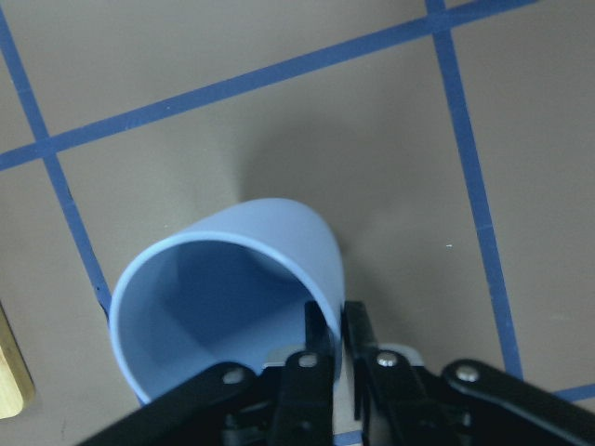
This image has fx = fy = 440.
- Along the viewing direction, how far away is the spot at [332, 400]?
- Approx. 3.8 inches
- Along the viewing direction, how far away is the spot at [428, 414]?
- Approx. 3.3 inches
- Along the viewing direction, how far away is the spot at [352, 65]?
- Approx. 9.5 inches
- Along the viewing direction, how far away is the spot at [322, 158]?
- Approx. 10.0 inches
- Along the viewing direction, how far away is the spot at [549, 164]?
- Approx. 9.7 inches
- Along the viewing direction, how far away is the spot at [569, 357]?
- Approx. 10.7 inches
